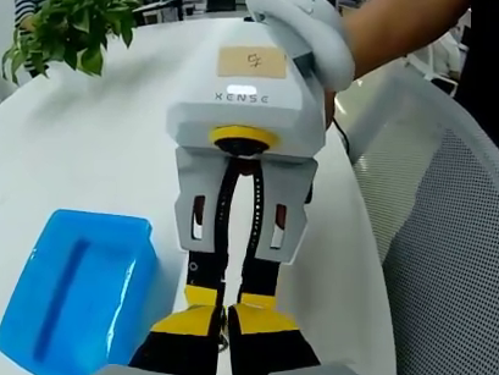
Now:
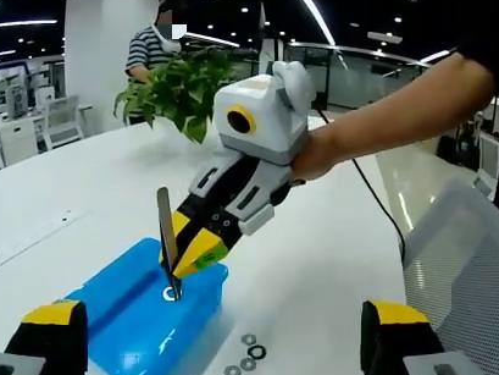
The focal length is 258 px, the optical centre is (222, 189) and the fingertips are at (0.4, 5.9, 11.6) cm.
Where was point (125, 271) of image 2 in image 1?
[49, 261]
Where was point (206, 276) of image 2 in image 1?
[129, 233]
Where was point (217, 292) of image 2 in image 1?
[149, 248]
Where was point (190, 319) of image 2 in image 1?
[133, 286]
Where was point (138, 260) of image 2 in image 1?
[57, 242]
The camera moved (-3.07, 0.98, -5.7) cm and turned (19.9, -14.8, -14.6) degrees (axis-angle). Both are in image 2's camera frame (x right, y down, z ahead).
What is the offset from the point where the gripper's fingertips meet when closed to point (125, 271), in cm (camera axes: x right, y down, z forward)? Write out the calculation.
In image 1: (49, 261)
Lens distortion: too large to triangulate
Estimated depth ≈ 28.6 cm
Right of the camera ≈ -11.8 cm
Down from the camera ≈ 10.0 cm
Offset = (right, down, depth) - fingertips = (-11.8, 10.0, 28.6) - (0.4, 5.9, 11.6) = (-12.2, 4.1, 17.0) cm
Between the fingers? no
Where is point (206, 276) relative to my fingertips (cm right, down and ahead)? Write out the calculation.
In image 1: (129, 233)
Lens distortion: too large to triangulate
Estimated depth ≈ 28.7 cm
Right of the camera ≈ -1.8 cm
Down from the camera ≈ 10.1 cm
Offset = (right, down, depth) - fingertips = (-1.8, 10.1, 28.7) - (0.4, 5.9, 11.6) = (-2.2, 4.2, 17.1) cm
Between the fingers? no
